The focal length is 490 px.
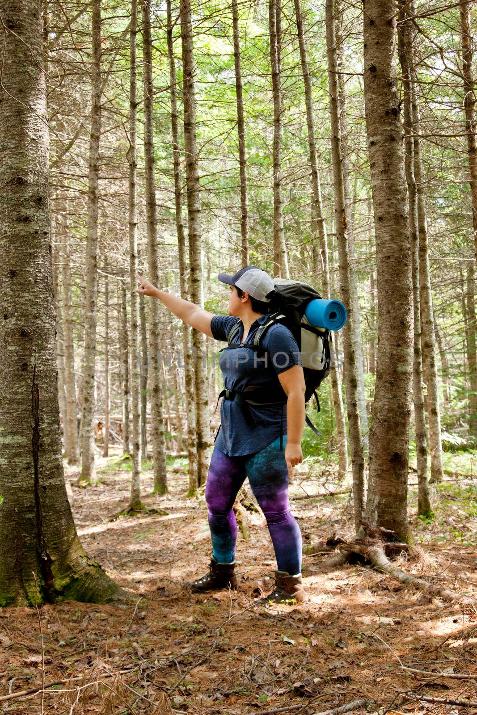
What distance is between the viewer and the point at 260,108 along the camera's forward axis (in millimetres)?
13281

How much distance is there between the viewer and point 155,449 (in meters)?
10.2

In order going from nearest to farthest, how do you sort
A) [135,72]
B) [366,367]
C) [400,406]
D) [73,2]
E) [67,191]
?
[400,406] → [73,2] → [135,72] → [67,191] → [366,367]

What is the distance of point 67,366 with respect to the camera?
16016 mm

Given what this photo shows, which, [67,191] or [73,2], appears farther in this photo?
[67,191]

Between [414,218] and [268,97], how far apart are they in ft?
29.9

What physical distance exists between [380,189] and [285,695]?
3941mm

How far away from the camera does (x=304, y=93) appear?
10.1 meters

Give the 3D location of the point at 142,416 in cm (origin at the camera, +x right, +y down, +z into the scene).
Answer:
(-373, 231, 1922)

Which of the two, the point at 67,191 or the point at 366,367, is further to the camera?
the point at 366,367

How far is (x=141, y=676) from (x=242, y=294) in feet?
8.49

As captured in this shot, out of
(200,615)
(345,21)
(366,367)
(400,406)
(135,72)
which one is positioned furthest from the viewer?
(366,367)

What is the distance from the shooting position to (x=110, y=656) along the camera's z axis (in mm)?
2752

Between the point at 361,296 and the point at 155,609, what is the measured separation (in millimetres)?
15754

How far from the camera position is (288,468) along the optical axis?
12.0 feet

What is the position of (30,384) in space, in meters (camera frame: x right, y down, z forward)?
(-1.46, 0.19, 3.45)

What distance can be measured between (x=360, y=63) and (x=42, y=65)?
30.0 feet

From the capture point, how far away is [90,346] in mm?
11617

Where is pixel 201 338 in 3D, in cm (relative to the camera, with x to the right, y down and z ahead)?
(-63, -32, 842)

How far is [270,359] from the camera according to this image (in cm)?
361

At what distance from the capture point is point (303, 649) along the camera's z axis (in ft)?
9.27

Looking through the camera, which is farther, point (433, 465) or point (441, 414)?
point (441, 414)

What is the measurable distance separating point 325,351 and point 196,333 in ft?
15.8
